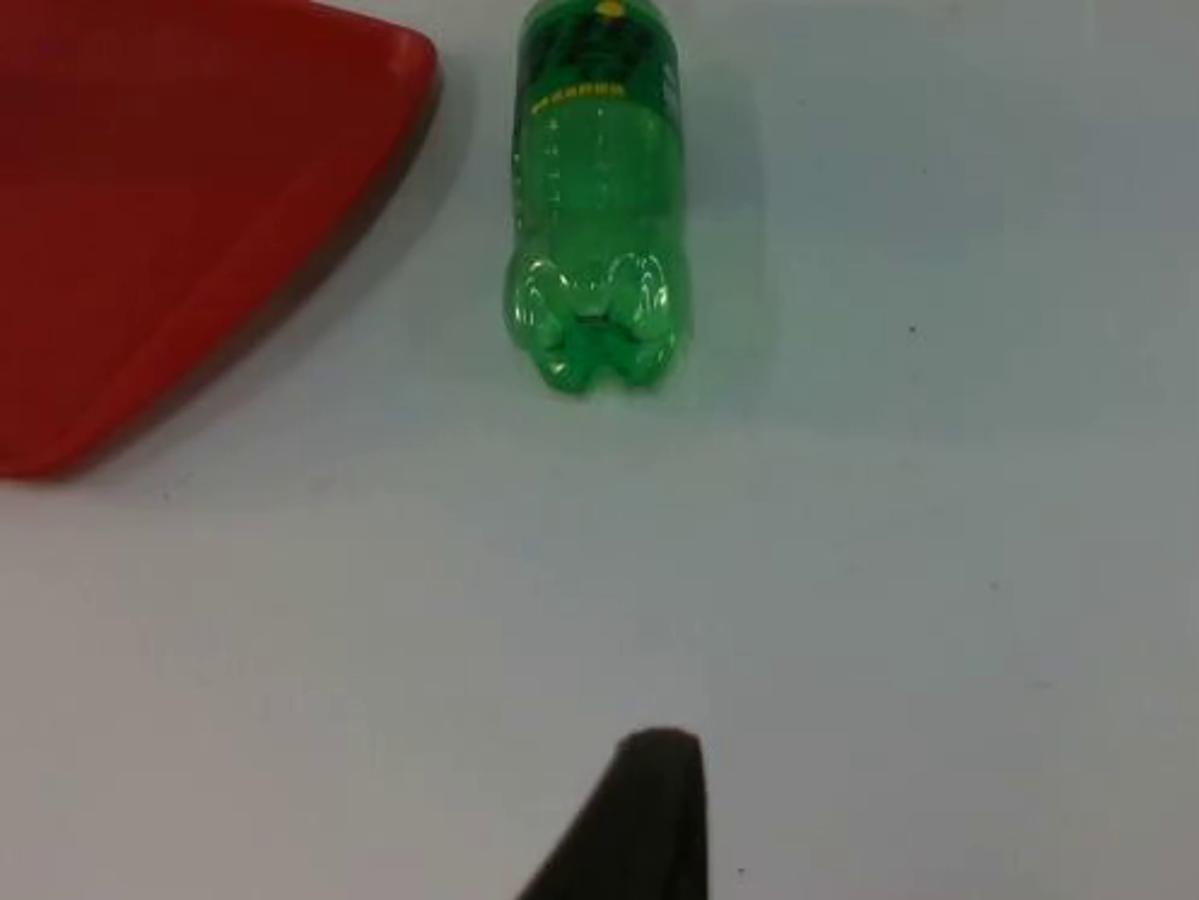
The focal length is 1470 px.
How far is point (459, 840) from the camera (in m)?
0.407
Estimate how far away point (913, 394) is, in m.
0.513
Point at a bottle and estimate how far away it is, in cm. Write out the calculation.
Position in the image: (597, 266)
Edges: (512, 155), (681, 155)
Apparent size = 681 - 512 = 169 px
Actual size: about 6.0 cm
Distance from the camera = focal length * actual size / apparent size = 1470 * 6.0 / 169 = 52.2 cm
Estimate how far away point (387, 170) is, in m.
0.590
